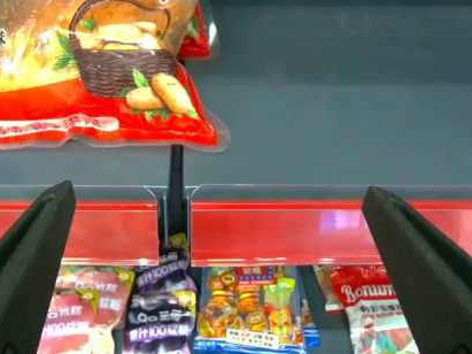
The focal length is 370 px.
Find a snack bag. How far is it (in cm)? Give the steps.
Pixel: (252, 322)
Edge pixels: (201, 307), (301, 317)
Apparent size = sqrt((301 - 201)^2 + (317 - 307)^2) = 100 px
Real size ≈ 15.2 cm
Depth = focal length * real size / apparent size = 370 * 15.2 / 100 = 56.2 cm
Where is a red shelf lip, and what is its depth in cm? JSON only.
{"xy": [248, 233], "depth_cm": 22.2}
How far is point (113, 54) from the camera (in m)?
0.230
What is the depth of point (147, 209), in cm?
22.0
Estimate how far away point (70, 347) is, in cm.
54.5
